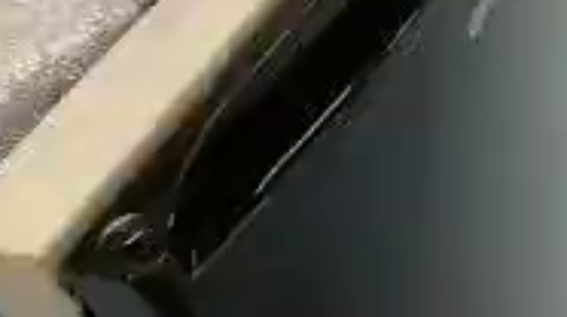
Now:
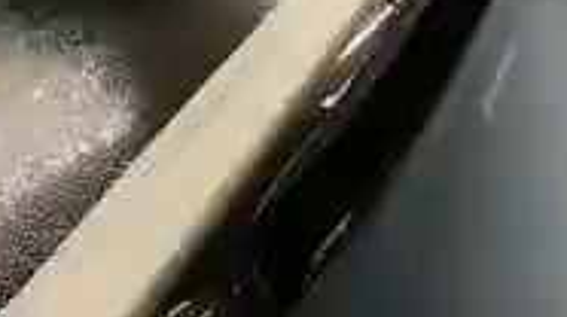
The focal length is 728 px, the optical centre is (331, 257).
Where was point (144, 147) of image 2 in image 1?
[110, 49]
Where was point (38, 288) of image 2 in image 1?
out of view
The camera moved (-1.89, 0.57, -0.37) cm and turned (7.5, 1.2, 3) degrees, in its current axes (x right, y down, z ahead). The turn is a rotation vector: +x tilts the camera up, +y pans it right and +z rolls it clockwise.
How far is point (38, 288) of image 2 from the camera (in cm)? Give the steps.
Match in image 1: out of view, so can't triangulate
Depth by eye: about 21.5 cm
